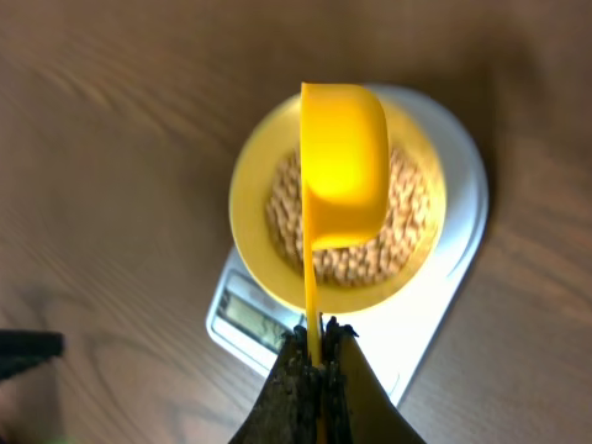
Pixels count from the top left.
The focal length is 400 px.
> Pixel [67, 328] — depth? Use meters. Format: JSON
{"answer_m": 0.405}
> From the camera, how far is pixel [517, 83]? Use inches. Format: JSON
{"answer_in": 9.7}
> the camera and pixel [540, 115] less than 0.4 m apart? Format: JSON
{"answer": true}
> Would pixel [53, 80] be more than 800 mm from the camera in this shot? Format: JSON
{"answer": false}
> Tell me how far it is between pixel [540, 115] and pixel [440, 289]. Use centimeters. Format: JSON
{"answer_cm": 12.5}
